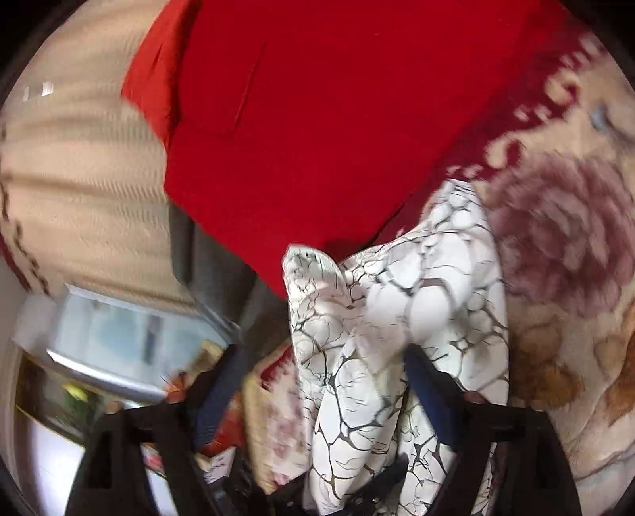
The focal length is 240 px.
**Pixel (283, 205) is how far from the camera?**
Its depth is about 35.1 centimeters.

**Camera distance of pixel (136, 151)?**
52.1 centimeters, roughly.

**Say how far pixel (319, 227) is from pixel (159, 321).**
Looks like 108.9 centimeters.

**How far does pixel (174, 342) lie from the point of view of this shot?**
It's roughly 100.8 centimeters from the lens.

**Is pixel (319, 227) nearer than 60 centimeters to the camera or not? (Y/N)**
Y

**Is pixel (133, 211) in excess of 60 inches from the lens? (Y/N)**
N

